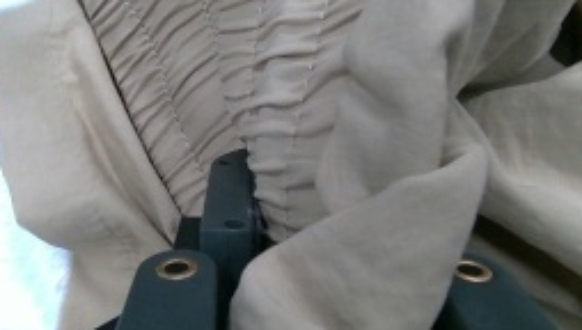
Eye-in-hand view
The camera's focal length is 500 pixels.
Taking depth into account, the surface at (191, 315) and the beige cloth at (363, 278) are 0.023 metres apart.
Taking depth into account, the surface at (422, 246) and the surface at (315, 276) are 0.015 metres apart.
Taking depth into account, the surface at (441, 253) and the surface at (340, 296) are 0.015 metres apart.
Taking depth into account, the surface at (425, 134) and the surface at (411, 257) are 0.018 metres apart.
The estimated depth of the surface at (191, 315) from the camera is 0.064 metres.
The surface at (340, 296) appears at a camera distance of 0.067 metres.
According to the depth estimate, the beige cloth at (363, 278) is 0.067 metres from the camera.
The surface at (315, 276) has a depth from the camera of 0.069 metres.
